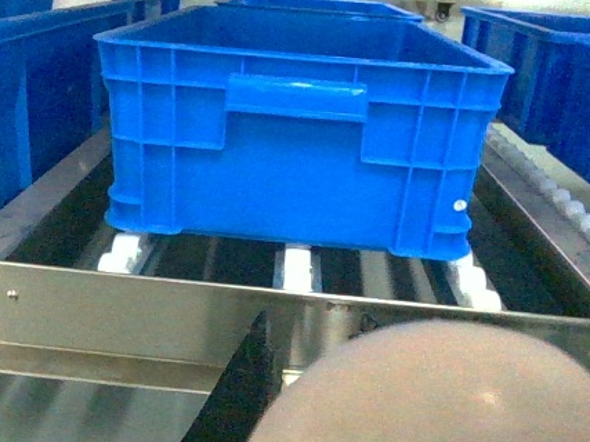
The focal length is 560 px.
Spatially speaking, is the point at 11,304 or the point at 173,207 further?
the point at 173,207

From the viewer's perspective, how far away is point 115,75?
0.404m

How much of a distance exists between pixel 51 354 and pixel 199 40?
0.511 metres

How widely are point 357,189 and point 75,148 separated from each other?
33.3 centimetres

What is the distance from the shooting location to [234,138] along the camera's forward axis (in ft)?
1.401

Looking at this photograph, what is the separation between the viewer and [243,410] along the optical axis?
0.086 meters

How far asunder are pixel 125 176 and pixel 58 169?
0.131 metres

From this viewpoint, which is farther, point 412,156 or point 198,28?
point 198,28

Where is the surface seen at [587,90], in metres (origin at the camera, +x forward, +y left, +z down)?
(0.732, -0.383, -0.172)

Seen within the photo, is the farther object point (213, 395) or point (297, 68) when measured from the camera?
point (297, 68)

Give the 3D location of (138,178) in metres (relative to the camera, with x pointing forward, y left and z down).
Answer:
(0.444, 0.127, -0.035)

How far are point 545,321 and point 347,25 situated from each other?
0.550 m

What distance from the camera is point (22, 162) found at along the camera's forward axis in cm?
48.0

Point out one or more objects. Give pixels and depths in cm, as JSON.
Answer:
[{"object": "cream tray", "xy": [452, 428], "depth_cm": 7.0}]

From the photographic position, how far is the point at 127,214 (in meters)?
0.460

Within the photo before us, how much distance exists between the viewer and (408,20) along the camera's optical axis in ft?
2.644

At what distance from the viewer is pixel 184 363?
1.326 feet

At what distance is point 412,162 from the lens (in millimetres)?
429
